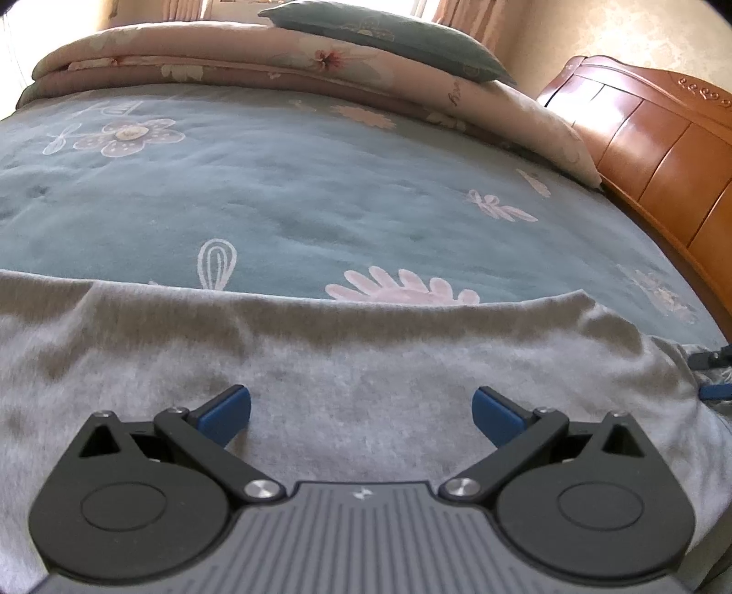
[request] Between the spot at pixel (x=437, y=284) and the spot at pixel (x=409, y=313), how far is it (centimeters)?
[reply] About 6.4 cm
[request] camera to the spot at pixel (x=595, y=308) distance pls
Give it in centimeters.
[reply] About 27.5 cm
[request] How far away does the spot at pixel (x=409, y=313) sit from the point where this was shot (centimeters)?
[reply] About 21.2 cm
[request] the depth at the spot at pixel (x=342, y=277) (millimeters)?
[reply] About 237 mm
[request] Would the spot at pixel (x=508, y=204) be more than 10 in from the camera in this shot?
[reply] Yes
